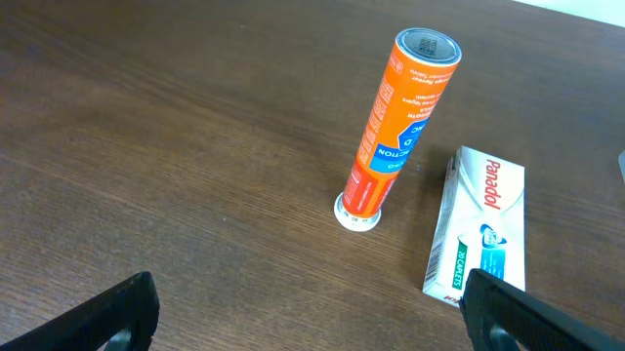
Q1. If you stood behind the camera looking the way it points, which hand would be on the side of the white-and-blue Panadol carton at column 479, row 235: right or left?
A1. right

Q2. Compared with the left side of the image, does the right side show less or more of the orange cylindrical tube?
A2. more

